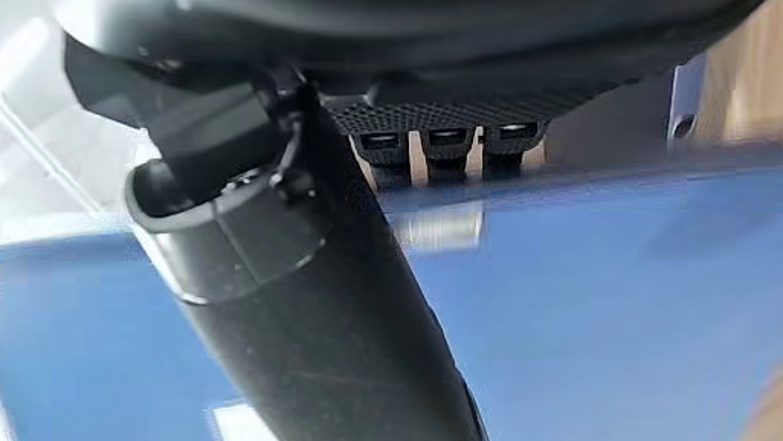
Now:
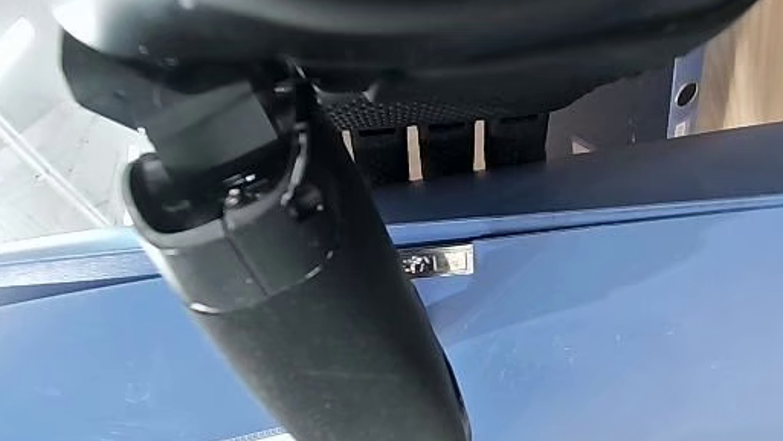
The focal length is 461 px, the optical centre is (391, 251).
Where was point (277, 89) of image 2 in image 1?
on the gripper
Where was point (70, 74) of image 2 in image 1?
on the gripper
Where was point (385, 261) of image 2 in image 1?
on the gripper
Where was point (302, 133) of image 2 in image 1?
on the gripper
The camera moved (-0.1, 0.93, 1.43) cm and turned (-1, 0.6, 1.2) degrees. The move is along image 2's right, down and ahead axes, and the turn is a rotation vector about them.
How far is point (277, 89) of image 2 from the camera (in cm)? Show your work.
Same point in image 1: it moves with the camera, so can't triangulate
Estimated depth ≈ 5.4 cm
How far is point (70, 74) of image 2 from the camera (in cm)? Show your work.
Same point in image 1: it moves with the camera, so can't triangulate
Estimated depth ≈ 5.0 cm
